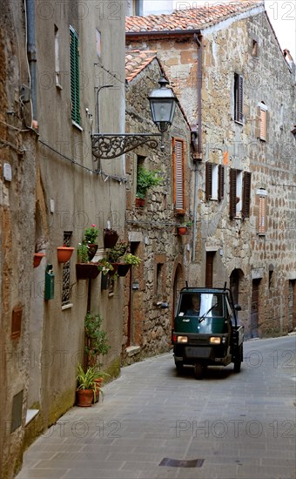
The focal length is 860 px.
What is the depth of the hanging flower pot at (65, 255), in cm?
1128.9
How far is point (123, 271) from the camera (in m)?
15.875
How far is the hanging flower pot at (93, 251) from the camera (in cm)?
1307.8
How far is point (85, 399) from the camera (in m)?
12.688
